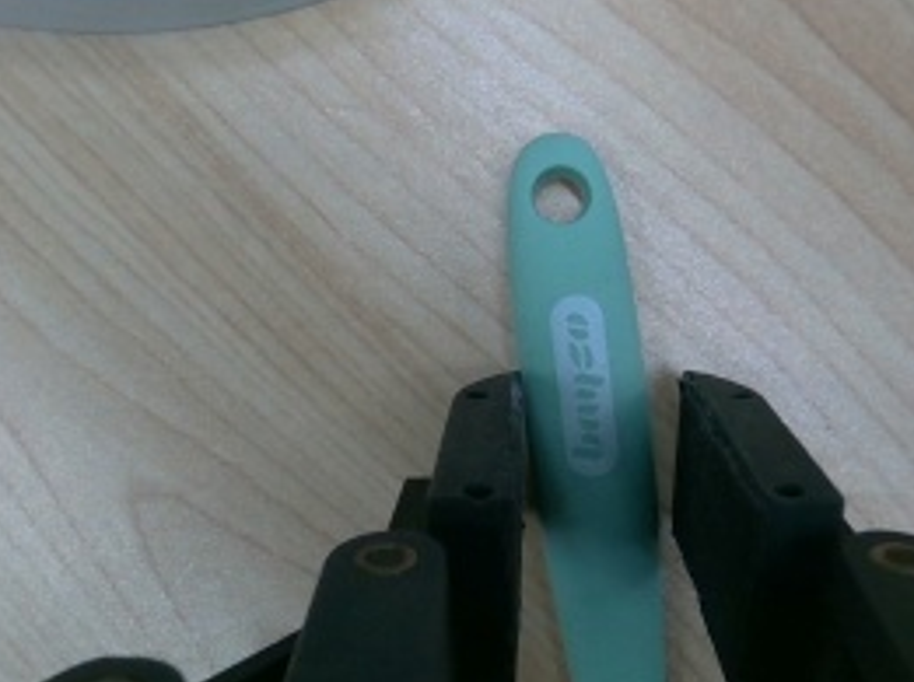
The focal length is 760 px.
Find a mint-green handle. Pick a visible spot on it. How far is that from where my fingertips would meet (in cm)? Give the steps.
Where the fingertips would meet: pixel (598, 432), depth ≈ 11.2 cm
Mint-green handle: pixel (569, 257), depth ≈ 10.4 cm
Forward = object depth - fingertip depth = 10.4 - 11.2 = -0.8 cm
Right of the fingertips ≈ -0.5 cm
Down from the fingertips ≈ -2.4 cm
Straight-line distance = √(forward² + right² + down²) = √((-0.8)² + (-0.5)² + (-2.4)²) = 2.6 cm
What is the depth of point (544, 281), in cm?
10.5
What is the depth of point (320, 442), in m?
0.111
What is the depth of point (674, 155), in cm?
10.9
